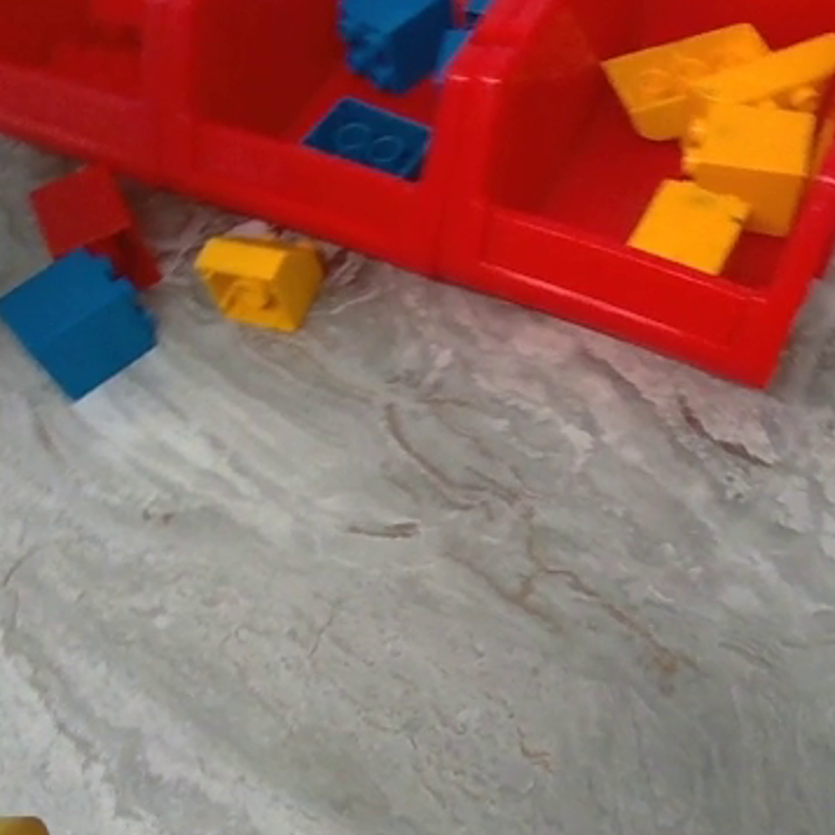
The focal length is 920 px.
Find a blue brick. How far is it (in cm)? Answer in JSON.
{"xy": [78, 316], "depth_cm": 32.1}
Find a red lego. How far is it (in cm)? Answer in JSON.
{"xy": [83, 211], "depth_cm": 34.3}
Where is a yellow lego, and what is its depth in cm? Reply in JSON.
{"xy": [265, 281], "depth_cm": 33.0}
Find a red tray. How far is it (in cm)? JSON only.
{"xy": [181, 66], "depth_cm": 32.4}
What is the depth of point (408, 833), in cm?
26.5
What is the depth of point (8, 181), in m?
0.40
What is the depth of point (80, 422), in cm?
33.9
